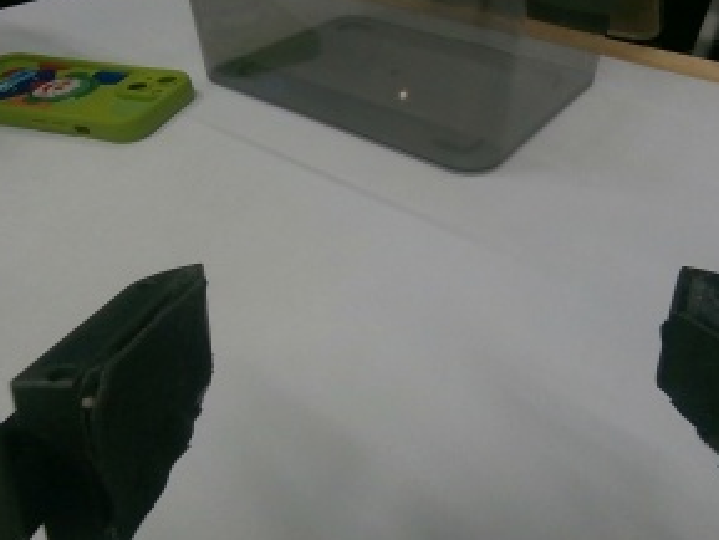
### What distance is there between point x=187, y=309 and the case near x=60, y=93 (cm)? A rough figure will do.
33 centimetres

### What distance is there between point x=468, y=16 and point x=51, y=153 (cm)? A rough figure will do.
24 centimetres

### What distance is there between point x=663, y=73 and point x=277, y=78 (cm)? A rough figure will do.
26 centimetres

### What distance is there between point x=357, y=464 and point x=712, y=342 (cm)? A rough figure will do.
11 centimetres

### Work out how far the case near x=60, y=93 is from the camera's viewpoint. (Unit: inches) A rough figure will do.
13 inches

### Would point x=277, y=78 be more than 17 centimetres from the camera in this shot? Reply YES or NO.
YES

